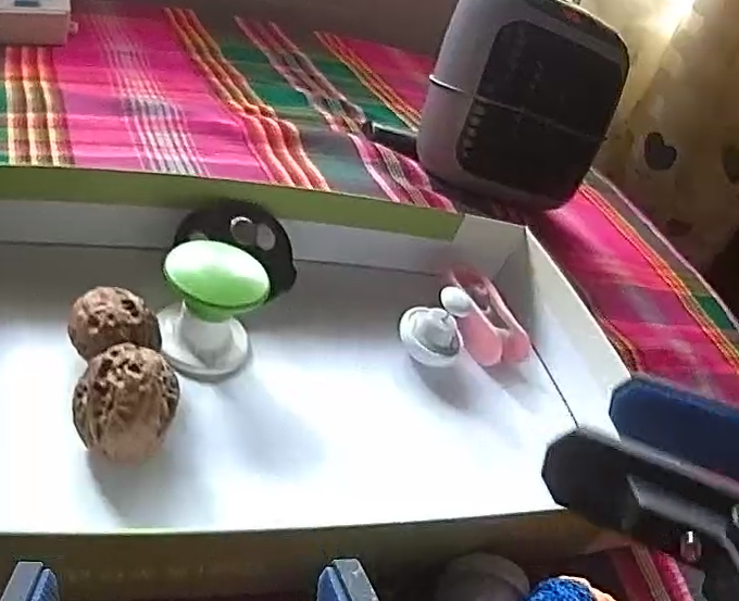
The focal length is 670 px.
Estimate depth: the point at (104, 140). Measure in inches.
12.1 in
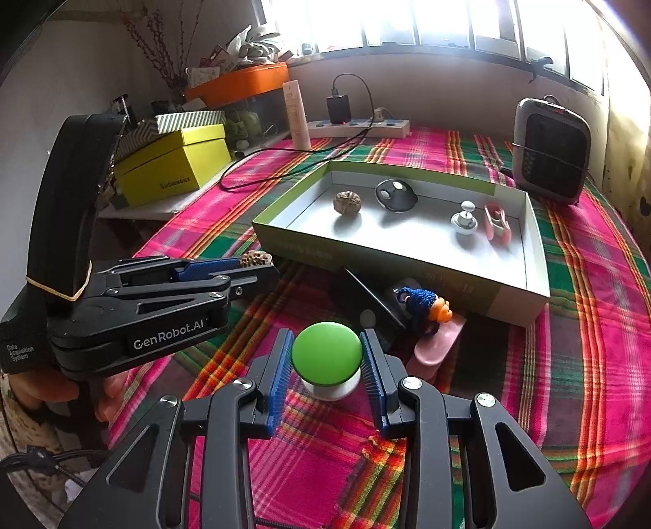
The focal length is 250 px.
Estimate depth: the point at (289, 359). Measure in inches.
4.1 in
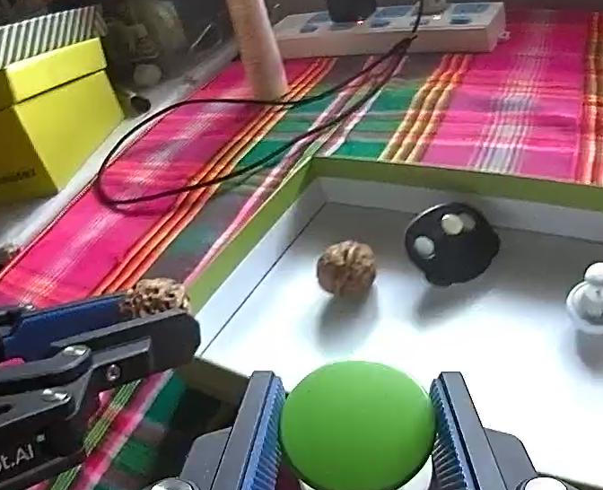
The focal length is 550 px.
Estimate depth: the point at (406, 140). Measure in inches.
14.5 in
